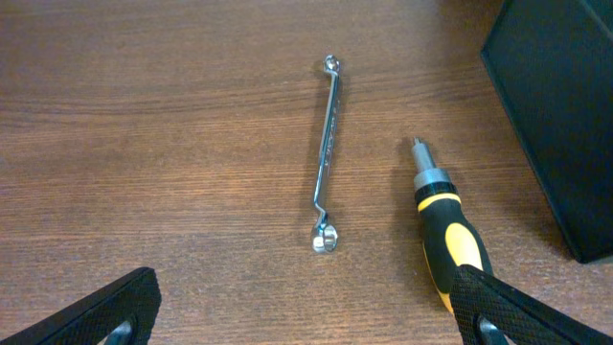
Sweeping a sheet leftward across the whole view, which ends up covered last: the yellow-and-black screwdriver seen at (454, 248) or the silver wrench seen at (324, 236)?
the silver wrench

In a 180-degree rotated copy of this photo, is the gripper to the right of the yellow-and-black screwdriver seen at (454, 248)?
yes

